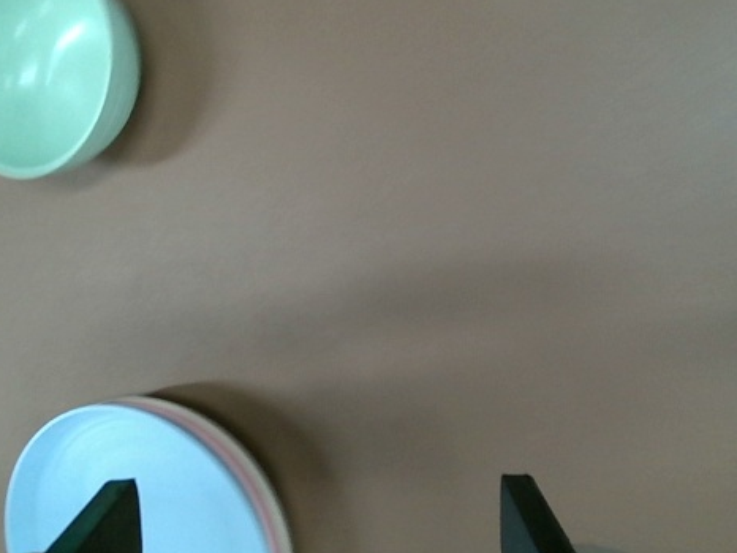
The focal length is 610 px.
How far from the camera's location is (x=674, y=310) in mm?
300

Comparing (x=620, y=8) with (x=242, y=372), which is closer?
(x=620, y=8)

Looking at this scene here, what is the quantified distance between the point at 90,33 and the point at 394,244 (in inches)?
8.93

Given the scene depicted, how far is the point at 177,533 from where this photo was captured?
14.82 inches

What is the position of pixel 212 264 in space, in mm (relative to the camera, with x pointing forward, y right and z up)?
(380, -97, 8)

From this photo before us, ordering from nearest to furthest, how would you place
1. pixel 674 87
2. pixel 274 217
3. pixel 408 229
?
pixel 674 87 → pixel 408 229 → pixel 274 217

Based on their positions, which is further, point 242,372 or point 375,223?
point 242,372

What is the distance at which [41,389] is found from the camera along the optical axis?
0.43 m

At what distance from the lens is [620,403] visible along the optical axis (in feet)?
1.02

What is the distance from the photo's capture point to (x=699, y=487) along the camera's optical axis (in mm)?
304

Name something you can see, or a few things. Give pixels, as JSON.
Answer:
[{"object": "blue plate", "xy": [151, 530]}]

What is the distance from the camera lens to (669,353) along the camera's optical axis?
11.91 inches

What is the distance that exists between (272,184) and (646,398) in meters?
0.23

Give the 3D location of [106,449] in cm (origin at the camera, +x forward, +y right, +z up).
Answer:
(38.4, -16.5, -10.9)

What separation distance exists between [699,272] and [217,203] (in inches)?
10.57

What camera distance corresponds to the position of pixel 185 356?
0.39 meters

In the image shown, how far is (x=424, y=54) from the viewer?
1.067 feet

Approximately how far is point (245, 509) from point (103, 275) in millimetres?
181
